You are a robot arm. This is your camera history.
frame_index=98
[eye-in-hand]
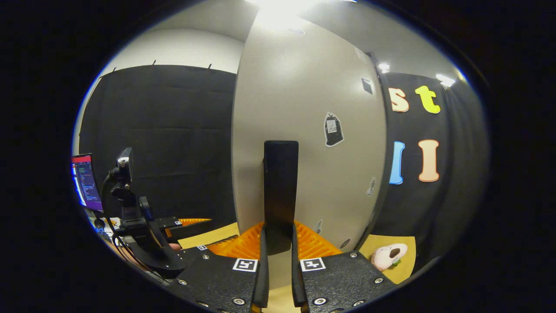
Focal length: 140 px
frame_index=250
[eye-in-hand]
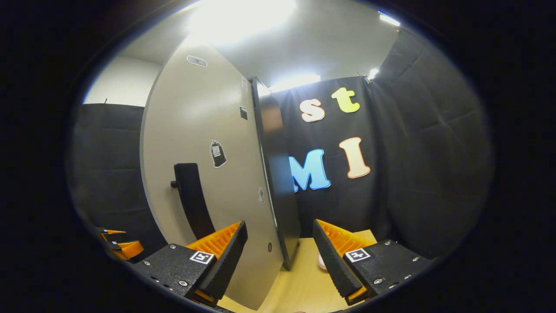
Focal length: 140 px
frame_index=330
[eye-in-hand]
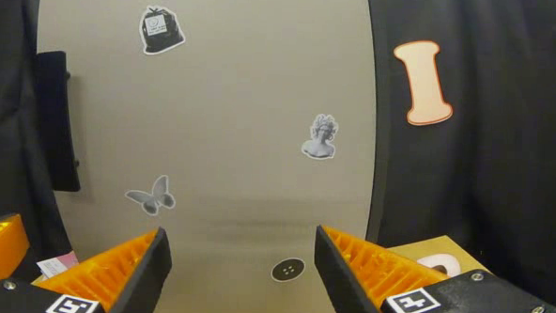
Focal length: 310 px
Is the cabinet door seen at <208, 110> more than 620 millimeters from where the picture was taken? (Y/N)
N
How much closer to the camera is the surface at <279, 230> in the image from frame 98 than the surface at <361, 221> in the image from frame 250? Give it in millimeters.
595 millimeters
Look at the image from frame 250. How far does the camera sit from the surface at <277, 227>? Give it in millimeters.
402 millimeters
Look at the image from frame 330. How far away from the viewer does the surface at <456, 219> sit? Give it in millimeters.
914 millimeters
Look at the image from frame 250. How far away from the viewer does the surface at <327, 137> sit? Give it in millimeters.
902 millimeters
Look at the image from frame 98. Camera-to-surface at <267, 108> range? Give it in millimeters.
136 millimeters
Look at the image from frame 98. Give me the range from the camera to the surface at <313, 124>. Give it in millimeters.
161 millimeters
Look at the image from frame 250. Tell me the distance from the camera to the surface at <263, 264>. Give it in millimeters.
265 millimeters
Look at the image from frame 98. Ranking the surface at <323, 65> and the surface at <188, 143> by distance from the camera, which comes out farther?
the surface at <188, 143>
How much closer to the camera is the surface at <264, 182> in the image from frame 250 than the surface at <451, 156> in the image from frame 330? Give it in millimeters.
476 millimeters
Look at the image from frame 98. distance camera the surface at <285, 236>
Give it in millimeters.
129 millimeters
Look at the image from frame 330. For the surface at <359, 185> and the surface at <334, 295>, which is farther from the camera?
the surface at <359, 185>
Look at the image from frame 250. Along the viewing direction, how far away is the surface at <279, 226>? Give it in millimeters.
400 millimeters
